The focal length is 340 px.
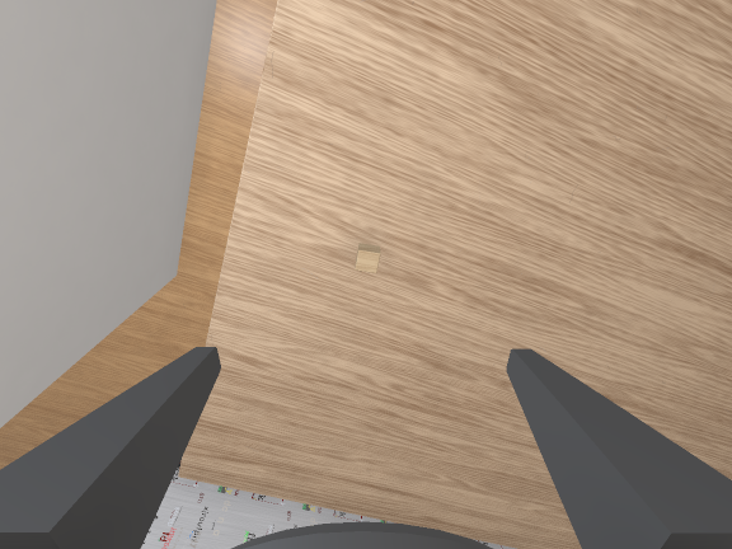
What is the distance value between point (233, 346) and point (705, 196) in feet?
2.176

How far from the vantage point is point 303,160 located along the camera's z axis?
398 millimetres

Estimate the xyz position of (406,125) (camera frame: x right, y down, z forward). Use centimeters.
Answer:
(4.5, -16.8, 38.2)

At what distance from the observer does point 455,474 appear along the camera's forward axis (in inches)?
25.44

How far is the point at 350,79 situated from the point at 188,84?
741 millimetres

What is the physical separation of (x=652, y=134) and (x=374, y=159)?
319 millimetres

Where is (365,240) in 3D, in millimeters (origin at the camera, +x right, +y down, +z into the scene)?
(-1, -44, 440)

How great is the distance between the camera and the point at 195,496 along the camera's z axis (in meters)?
0.626

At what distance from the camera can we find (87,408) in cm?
150.2

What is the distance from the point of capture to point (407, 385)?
0.548m

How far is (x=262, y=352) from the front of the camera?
51.7cm

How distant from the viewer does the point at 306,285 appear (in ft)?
1.535

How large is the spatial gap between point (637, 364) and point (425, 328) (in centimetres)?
35.1

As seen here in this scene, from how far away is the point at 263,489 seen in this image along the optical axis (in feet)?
2.174

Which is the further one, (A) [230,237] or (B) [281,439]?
(B) [281,439]

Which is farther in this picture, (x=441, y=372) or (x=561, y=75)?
(x=441, y=372)
